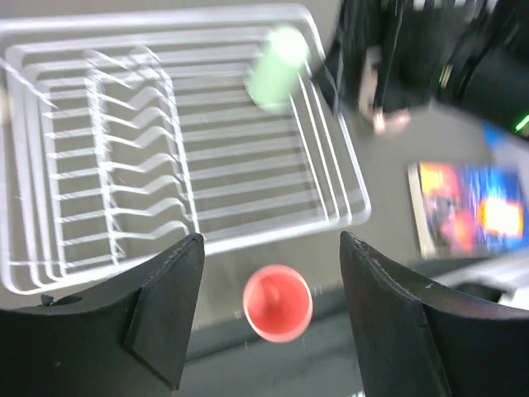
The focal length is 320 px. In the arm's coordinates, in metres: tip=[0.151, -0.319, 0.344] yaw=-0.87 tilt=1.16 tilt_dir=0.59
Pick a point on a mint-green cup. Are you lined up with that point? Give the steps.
Mint-green cup: pixel (273, 80)
Spot straight below the gripper: (218, 274)
Error right in the picture: about 0.057 m
Error up in the picture: about 0.262 m
Picture right, in the arm's axes = (cos(yaw), sin(yaw)) = (cos(-0.87), sin(-0.87)) = (0.645, -0.764)
Picture up, in the arm's axes = (-sin(yaw), cos(yaw)) = (0.764, 0.645)
Move = error right * picture right + error up * picture up = 0.057 * (0.645, -0.764) + 0.262 * (0.764, 0.645) = (0.237, 0.125) m
Target = tip + move = (0.151, -0.319) + (0.237, 0.125) = (0.388, -0.194) m
Length of the move = sqrt(0.237^2 + 0.125^2) = 0.268 m
Lined up (within 0.02 m)? 0.268 >= 0.02, so no
